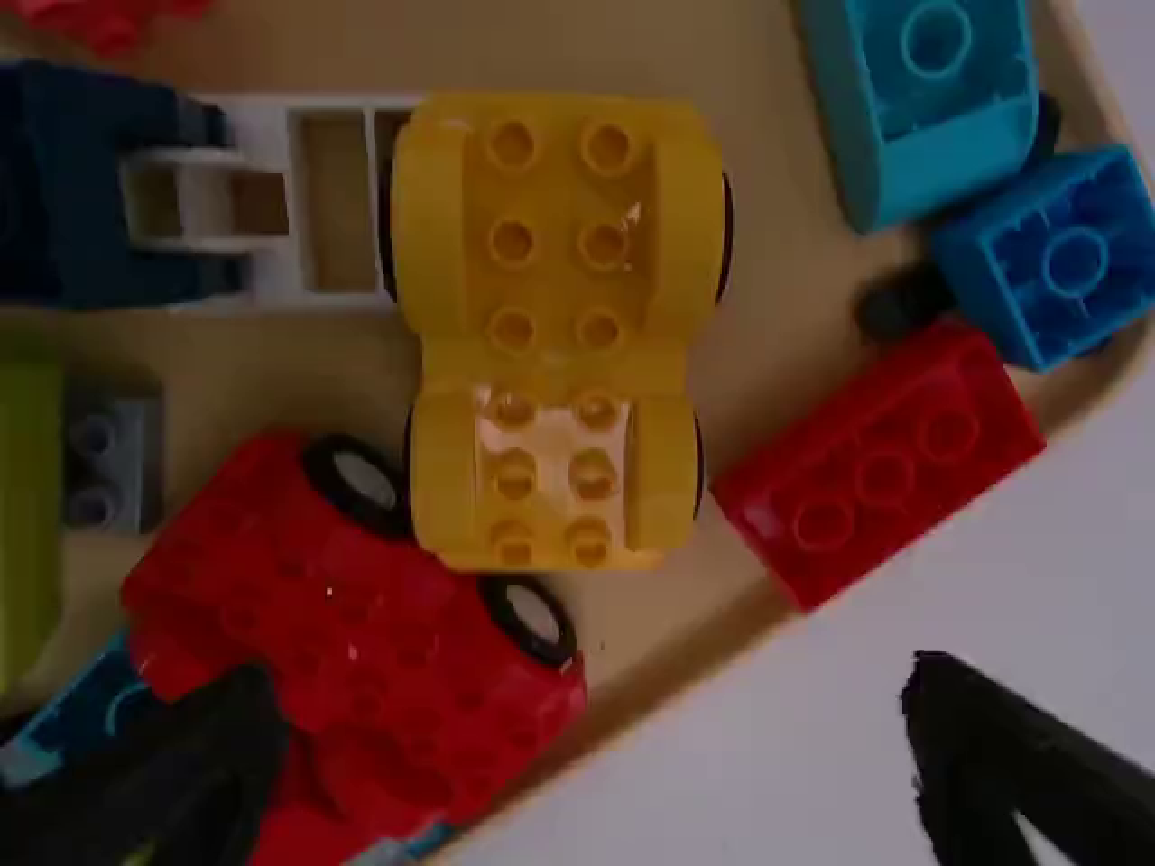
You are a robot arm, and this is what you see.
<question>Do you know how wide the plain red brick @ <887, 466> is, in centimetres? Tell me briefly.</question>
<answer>Best guess: 3.8 centimetres.</answer>
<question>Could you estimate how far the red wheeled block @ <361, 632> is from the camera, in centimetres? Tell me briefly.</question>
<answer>The depth is 14.7 centimetres.</answer>
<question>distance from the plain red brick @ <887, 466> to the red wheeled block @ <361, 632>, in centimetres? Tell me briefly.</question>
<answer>It's about 11.8 centimetres.</answer>
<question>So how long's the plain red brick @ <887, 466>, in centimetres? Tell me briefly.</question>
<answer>It comes to about 6.5 centimetres.</answer>
